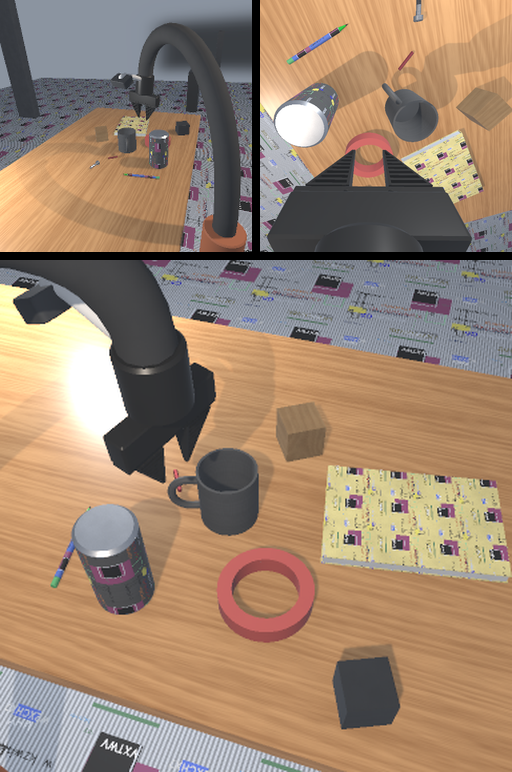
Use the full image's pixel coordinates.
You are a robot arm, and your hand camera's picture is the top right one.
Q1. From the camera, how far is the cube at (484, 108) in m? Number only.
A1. 0.289

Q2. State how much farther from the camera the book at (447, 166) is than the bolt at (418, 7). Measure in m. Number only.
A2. 0.159

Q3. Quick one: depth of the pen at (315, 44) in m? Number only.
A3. 0.230

